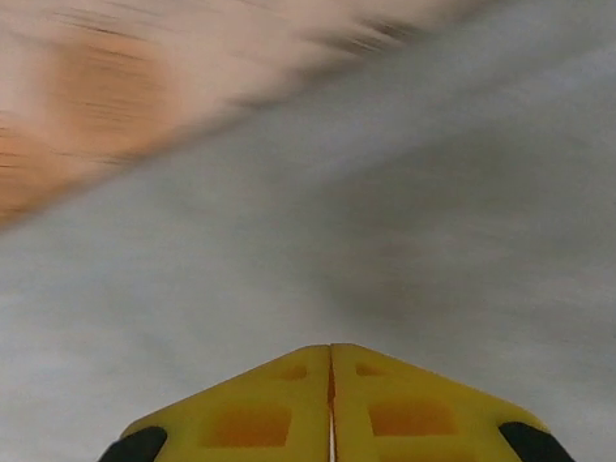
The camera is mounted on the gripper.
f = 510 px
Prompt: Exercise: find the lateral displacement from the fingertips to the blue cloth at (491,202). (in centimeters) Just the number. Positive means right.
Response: 2.9

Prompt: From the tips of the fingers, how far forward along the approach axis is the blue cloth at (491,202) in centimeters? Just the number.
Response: 1.2

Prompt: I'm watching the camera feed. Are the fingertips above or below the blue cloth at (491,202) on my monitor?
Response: below

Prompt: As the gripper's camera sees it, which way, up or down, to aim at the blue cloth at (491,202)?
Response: up

